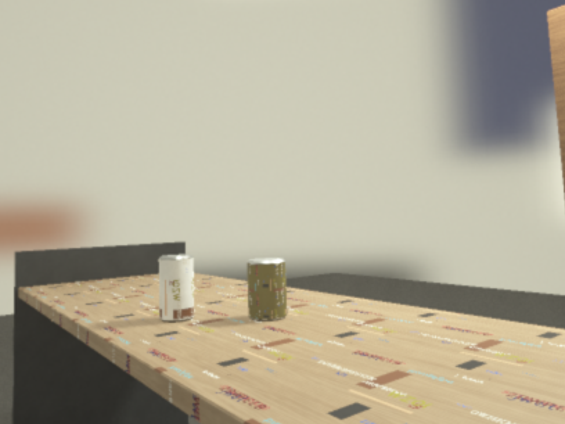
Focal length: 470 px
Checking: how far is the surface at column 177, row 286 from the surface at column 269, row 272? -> 18cm
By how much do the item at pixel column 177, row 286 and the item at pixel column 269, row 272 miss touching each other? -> 11cm
